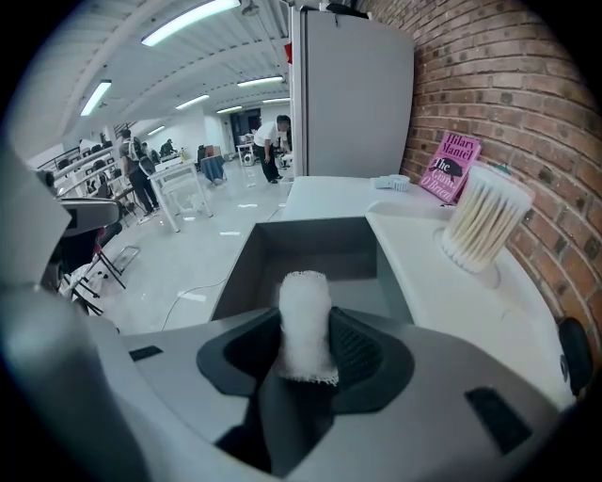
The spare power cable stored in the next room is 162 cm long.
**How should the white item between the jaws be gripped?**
Gently, without squashing it.

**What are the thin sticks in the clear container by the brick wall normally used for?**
They look like cotton swabs, which are normally used for cleaning small areas or applying ointment.

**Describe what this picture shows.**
A gripper holds a soft white roll at an open grey box beside a white surface with a pink book and a container of sticks, while people stand in a bright room behind.

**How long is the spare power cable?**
The spare power cable is 162 cm long.

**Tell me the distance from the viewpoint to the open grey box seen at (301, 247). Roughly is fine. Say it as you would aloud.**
One hundred sixty-six millimetres.

